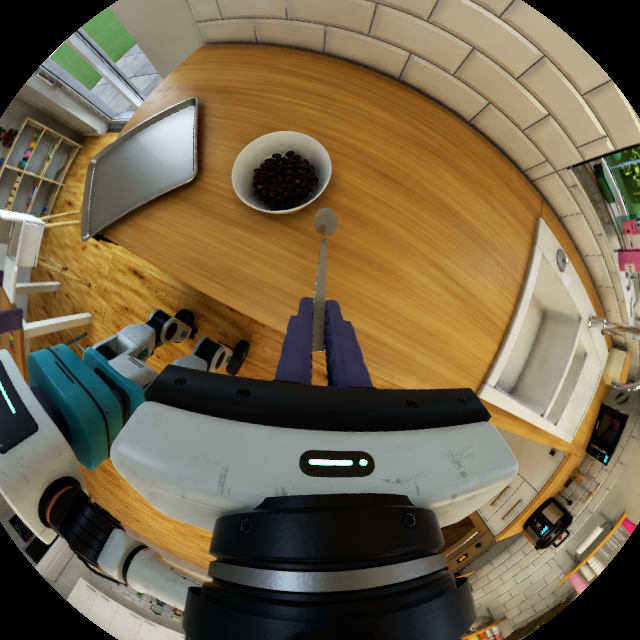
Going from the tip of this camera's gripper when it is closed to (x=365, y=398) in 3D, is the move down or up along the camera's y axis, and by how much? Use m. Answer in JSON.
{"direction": "down", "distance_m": 0.036}

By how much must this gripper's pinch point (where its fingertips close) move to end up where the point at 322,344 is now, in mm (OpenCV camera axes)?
(4, 28, -22)

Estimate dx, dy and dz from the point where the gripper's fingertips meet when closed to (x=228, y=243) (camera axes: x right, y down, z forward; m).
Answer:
(-0.153, -0.121, 0.141)

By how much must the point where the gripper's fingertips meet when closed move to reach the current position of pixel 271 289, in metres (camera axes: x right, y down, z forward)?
(-0.077, -0.041, 0.155)

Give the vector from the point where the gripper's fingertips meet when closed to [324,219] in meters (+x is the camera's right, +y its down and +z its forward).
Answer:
(0.007, -0.116, 0.056)

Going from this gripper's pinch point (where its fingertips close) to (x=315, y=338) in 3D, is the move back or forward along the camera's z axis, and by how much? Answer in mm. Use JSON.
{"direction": "back", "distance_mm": 20}

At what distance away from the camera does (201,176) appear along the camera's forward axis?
327 mm

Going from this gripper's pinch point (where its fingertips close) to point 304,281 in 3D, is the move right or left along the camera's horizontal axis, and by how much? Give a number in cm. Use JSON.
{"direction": "left", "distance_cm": 2.4}

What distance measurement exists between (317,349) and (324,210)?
0.183m

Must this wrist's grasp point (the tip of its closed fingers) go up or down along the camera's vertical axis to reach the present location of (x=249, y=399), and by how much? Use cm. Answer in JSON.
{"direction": "down", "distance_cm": 3.4}

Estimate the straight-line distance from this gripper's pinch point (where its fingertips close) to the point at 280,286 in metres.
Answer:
0.174

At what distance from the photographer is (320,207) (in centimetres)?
34.8

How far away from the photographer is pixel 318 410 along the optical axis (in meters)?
0.067

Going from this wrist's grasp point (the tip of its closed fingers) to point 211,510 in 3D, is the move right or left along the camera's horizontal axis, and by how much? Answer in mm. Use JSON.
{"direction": "left", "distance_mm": 25}

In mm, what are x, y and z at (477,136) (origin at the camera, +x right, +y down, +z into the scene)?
(385, -448, 331)

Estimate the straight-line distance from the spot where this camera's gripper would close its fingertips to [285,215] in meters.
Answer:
0.223

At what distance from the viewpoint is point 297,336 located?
0.132 m

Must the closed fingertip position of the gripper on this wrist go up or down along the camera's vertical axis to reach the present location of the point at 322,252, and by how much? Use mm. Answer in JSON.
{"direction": "up", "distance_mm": 63}
